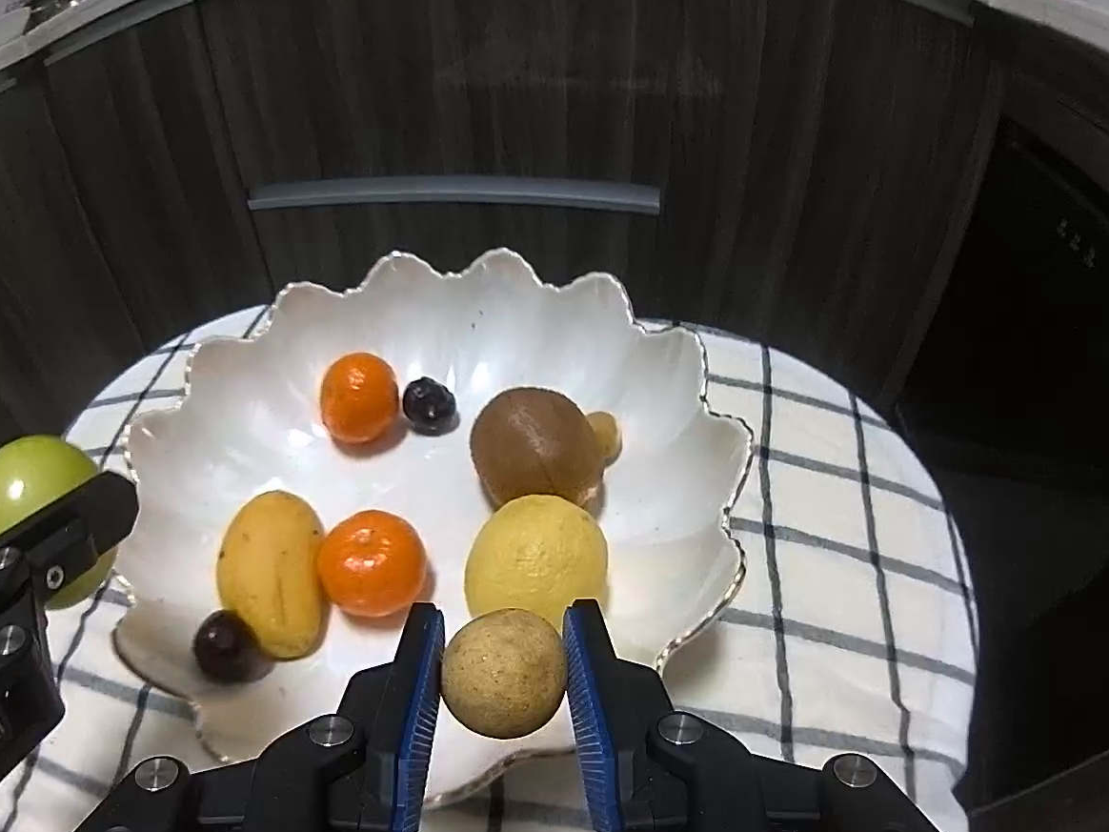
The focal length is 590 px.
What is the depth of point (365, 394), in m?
0.293
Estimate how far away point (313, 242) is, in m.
0.806
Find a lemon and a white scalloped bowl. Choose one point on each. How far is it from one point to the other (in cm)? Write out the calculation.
Lemon: pixel (542, 555), depth ≈ 20.8 cm
White scalloped bowl: pixel (490, 326), depth ≈ 33.8 cm
Offset in the image plane ≈ 11.5 cm
Depth offset = 33.8 − 20.8 = 13.0 cm
Total distance = √(offset in the image plane² + depth offset²) = √(11.5² + 13.0²) = 17.4 cm
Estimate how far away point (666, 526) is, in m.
0.251
